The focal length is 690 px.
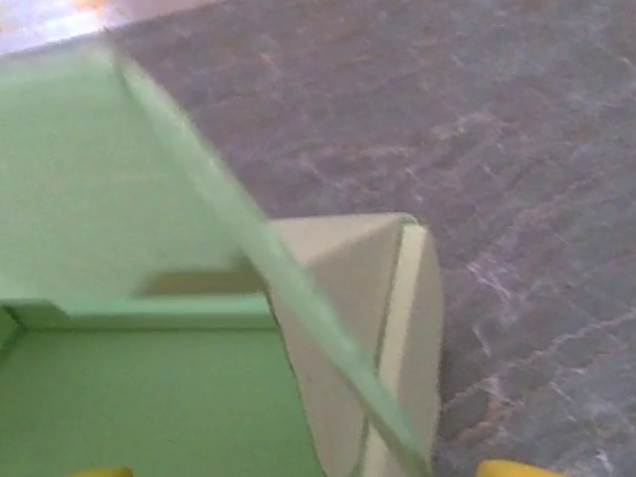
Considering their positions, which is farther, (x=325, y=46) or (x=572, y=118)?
(x=325, y=46)

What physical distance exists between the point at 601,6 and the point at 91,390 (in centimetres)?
28.3

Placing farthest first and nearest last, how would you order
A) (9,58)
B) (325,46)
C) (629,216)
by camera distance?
(9,58)
(325,46)
(629,216)

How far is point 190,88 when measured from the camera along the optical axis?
0.36 meters

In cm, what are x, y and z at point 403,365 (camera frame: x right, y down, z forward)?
(1.8, 2.7, 14.6)

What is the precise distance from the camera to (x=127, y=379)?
0.21 meters

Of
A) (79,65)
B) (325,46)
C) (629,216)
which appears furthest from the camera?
(325,46)

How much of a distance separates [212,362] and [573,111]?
167mm

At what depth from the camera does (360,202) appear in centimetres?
25.2

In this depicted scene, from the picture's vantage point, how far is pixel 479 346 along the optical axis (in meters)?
0.19

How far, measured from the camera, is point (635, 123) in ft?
0.82

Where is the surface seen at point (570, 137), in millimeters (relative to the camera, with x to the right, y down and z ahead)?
(93, -37, 254)

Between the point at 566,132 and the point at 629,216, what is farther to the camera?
the point at 566,132

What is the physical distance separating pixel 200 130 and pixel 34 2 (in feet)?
0.70

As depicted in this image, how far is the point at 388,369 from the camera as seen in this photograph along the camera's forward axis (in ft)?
0.47

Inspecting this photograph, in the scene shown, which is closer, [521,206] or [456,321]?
[456,321]

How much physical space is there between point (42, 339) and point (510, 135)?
18.6 cm

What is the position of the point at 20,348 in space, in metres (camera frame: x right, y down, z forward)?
(-0.101, 0.037, 0.230)

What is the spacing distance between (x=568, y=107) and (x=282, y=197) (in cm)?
11.6

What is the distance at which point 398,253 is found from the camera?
0.16m

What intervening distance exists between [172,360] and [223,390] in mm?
23

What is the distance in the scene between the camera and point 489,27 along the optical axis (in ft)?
1.10

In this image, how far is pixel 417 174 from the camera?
0.26 meters
